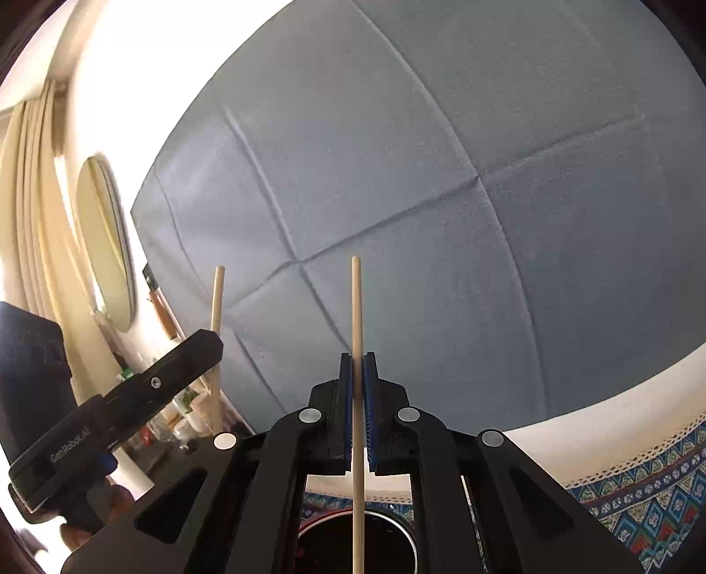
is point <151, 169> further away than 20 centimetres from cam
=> yes
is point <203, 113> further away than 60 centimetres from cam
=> no
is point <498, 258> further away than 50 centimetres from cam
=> no
